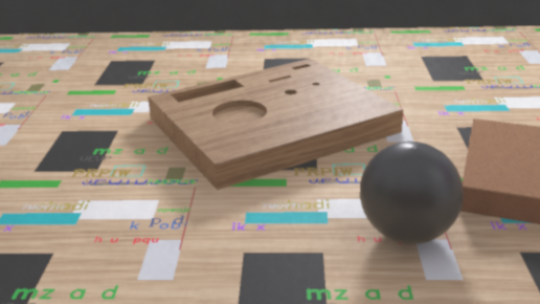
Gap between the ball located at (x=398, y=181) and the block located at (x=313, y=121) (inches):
3.4
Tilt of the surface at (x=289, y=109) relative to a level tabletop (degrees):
0
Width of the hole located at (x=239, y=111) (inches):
1.9
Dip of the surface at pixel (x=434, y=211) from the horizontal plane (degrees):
79
